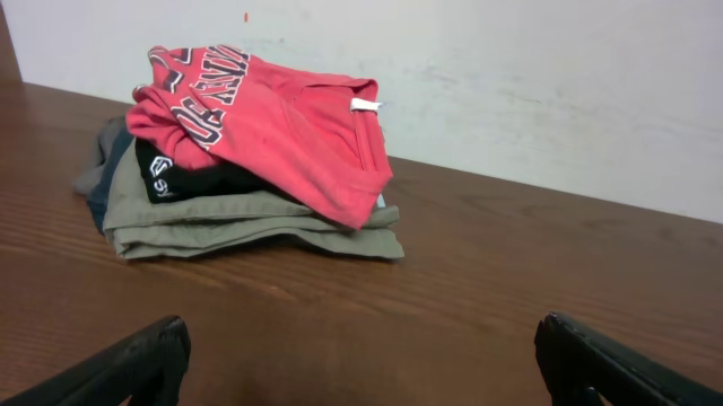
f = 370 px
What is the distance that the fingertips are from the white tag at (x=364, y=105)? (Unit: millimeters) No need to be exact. The white tag at (x=364, y=105) is 296 millimeters away.
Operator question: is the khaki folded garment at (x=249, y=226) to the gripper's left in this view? yes
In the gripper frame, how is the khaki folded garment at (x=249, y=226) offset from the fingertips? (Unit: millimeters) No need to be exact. You'd move 99 millimeters to the left, 85 millimeters down and 205 millimeters forward.
